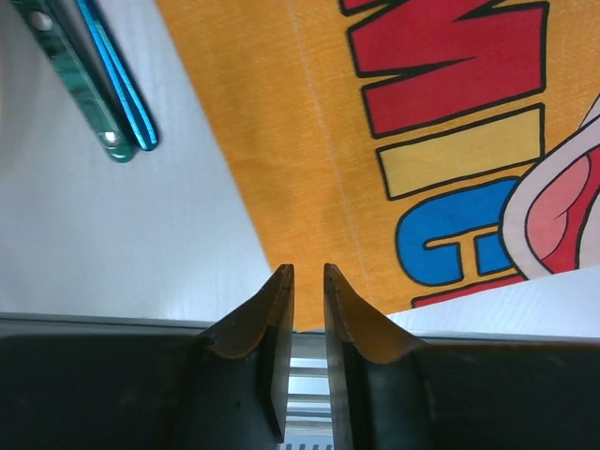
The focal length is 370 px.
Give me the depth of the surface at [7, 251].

19.3 centimetres

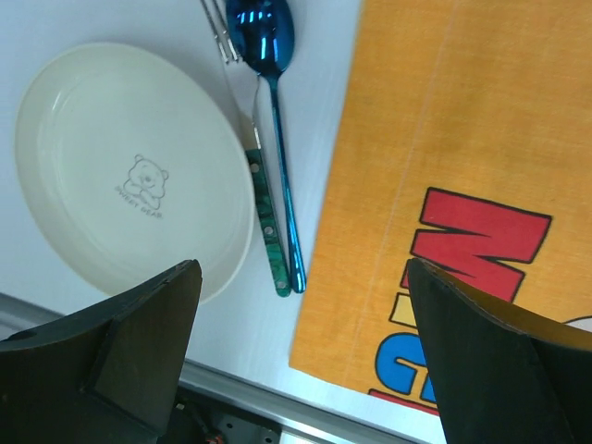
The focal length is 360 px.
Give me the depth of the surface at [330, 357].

29.6 centimetres

